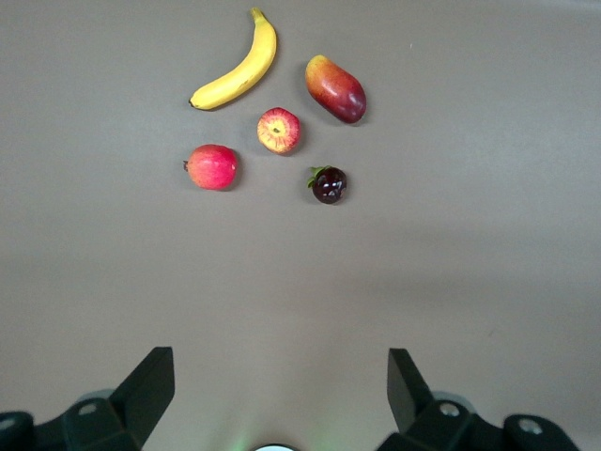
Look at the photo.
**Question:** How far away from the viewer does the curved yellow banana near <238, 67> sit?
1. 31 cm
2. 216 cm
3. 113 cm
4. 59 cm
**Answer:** 4. 59 cm

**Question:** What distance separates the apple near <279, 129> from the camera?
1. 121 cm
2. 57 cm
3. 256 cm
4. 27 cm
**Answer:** 2. 57 cm

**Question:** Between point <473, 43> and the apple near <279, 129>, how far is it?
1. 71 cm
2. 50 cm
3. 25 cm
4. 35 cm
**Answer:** 4. 35 cm

